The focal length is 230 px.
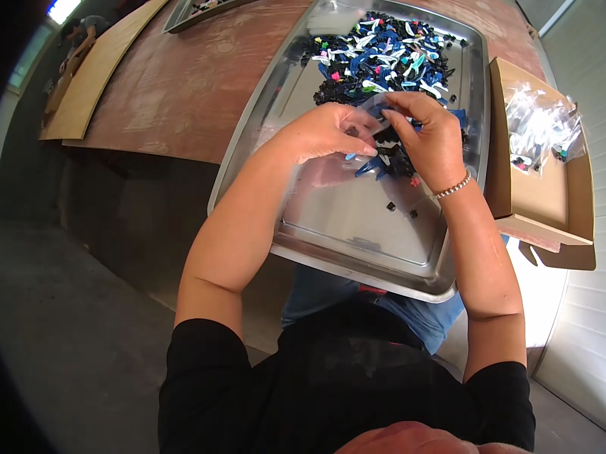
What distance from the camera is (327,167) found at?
1.336 ft

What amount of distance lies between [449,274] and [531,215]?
0.22 m

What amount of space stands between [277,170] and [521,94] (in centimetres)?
47.0

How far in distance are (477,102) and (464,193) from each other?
0.24 metres

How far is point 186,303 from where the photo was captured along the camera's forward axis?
0.777ft

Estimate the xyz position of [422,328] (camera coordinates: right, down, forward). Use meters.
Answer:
(0.249, 0.222, 0.419)

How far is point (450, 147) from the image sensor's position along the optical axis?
19.1 centimetres

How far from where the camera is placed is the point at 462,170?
0.21m

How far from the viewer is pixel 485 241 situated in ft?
0.67

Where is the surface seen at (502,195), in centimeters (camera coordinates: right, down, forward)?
(28.3, -4.7, 24.1)

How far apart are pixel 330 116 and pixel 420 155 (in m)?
0.12

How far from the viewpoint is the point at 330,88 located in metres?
0.35

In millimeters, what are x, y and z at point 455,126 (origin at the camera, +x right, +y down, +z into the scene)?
(153, -105, 185)

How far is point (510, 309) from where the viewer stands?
191 mm

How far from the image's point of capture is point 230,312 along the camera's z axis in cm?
25.2

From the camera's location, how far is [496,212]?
9.99 inches

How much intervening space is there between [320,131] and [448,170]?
149 millimetres
